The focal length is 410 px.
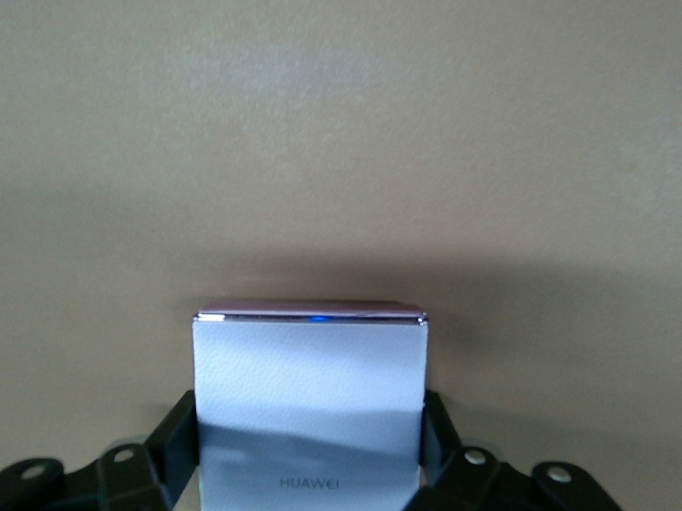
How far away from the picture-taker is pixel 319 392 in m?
0.128

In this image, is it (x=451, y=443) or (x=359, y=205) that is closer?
(x=451, y=443)

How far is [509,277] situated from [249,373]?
0.091 meters

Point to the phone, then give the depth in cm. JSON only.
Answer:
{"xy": [309, 382], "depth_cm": 12.8}

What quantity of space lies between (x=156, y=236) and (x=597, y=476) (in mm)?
180

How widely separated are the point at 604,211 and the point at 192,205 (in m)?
0.137

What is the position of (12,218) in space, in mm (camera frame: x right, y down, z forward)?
(-116, -13, 143)

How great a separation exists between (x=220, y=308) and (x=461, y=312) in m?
0.081

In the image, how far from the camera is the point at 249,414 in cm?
12.9

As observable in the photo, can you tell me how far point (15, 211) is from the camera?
0.142 meters

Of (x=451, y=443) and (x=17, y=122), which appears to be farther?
(x=17, y=122)

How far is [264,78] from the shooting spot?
0.433 ft

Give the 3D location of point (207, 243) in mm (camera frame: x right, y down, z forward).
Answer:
(-47, -5, 141)

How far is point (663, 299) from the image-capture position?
138 mm

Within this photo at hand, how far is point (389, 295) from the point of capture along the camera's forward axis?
0.464 feet

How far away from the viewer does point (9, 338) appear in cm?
15.0

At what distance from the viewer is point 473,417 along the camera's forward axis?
0.484ft
